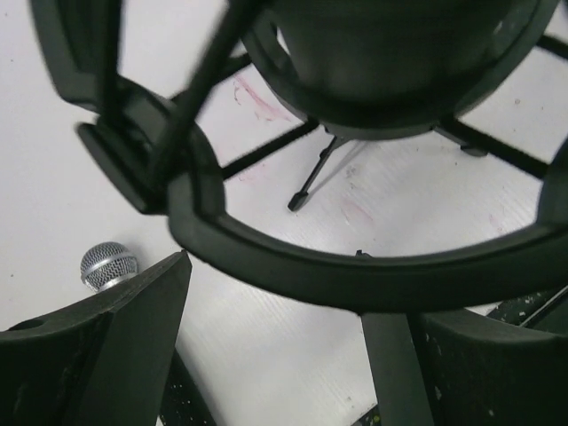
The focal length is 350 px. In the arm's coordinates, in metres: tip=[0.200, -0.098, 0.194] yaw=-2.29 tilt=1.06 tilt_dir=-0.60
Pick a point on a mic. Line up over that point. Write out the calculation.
Mic: at (109, 264)
Spot straight below the gripper: (320, 270)
Gap right in the picture ~ -0.191 m
Gap up in the picture ~ 0.006 m
Picture right, in the arm's axes = (cos(yaw), sin(yaw)) = (cos(-2.29), sin(-2.29)) = (-0.659, -0.752)
Picture up, in the arm's axes = (-sin(yaw), cos(yaw)) = (0.752, -0.659)
Move = gap right * picture right + gap up * picture up = -0.191 * (-0.659, -0.752) + 0.006 * (0.752, -0.659) = (0.130, 0.140) m
New position = tip + move = (0.200, -0.098) + (0.130, 0.140) = (0.330, 0.042) m
Length of the move = sqrt(0.130**2 + 0.140**2) = 0.191 m
Lined up before moving (within 0.02 m)? 0.191 >= 0.02, so no
